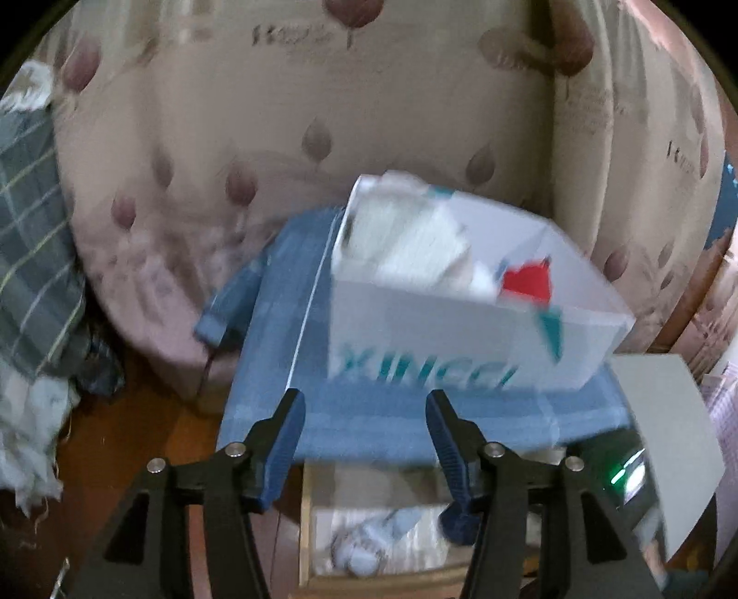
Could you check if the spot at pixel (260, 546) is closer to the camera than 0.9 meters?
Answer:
yes
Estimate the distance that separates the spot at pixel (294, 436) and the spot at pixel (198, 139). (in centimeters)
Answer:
47.5
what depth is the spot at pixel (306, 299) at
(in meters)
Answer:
0.315
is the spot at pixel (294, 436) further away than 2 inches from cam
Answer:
yes
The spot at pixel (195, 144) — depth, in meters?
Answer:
0.337
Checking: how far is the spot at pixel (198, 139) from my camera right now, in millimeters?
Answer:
335
